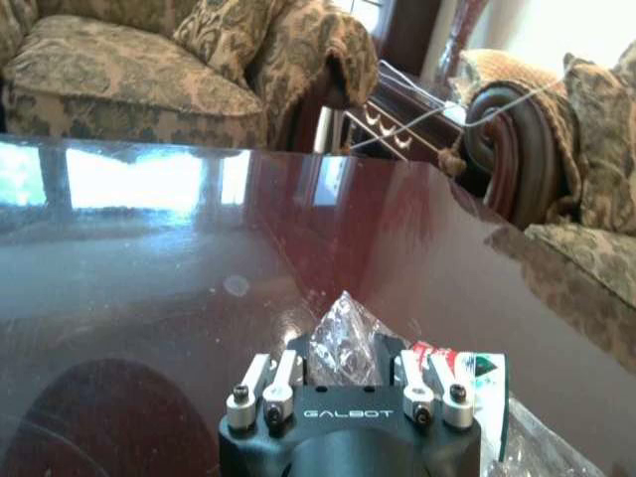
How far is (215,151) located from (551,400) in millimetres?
399

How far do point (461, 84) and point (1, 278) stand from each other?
65.03 inches

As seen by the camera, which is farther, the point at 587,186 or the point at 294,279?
the point at 587,186

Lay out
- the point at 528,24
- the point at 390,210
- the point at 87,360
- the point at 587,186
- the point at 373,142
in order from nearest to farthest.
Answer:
the point at 87,360 → the point at 390,210 → the point at 587,186 → the point at 373,142 → the point at 528,24

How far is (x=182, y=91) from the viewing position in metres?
0.764

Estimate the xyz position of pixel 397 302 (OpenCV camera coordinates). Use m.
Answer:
(0.069, 0.040, 0.292)

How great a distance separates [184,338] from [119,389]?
39 mm

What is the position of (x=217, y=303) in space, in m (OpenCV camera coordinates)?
(-0.072, 0.031, 0.224)

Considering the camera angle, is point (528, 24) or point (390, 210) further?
point (528, 24)

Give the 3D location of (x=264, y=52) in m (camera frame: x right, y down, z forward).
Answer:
(-0.168, -0.427, 0.963)

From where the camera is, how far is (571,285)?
439 millimetres

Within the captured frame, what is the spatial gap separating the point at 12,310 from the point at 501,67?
1.638 metres

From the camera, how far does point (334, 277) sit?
0.291 m

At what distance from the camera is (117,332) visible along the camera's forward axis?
0.604ft

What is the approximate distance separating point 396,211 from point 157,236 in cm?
30.2

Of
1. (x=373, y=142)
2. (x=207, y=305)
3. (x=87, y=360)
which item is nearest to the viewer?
(x=87, y=360)

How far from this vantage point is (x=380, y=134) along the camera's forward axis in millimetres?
1458

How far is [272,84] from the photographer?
2.997ft

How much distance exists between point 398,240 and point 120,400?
0.302 meters

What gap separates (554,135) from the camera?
0.872 meters

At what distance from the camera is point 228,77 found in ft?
3.050

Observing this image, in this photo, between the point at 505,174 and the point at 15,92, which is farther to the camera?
the point at 505,174

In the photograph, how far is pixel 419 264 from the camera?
1.167ft
